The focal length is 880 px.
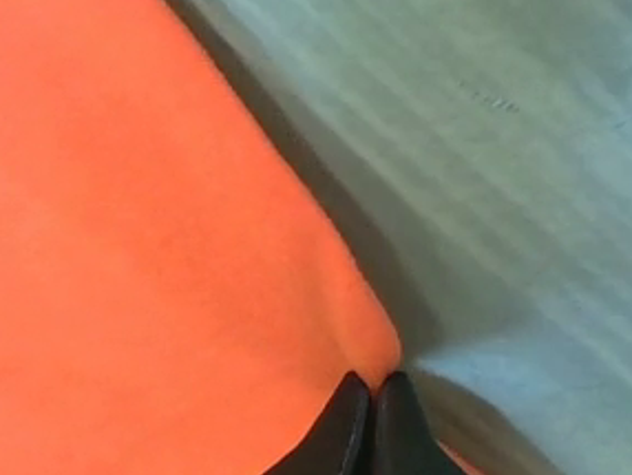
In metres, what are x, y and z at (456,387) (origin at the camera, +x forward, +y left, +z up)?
(0.159, -0.026, -0.028)

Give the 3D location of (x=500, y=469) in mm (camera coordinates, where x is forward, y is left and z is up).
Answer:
(165, -36, -45)

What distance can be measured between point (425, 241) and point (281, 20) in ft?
0.141

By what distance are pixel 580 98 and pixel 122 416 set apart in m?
0.103

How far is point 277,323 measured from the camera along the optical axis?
0.511 feet

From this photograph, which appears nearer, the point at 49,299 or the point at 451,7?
the point at 451,7

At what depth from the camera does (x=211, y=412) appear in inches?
6.57

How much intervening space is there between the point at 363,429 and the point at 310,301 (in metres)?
0.040

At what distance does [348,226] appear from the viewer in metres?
0.150

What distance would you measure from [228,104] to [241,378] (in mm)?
51

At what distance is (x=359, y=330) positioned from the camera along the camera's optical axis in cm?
15.4

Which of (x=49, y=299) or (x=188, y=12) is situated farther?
(x=49, y=299)

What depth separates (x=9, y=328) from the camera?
0.545 ft

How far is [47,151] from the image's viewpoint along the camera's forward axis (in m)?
0.149

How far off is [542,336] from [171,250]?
0.219 feet

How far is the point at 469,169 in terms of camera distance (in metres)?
0.142

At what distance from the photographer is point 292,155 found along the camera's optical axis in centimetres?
14.6

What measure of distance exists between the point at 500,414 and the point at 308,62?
73 mm

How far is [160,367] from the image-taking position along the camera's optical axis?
164 millimetres

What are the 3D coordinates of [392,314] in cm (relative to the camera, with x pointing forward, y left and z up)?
(15.5, -1.4, -1.4)
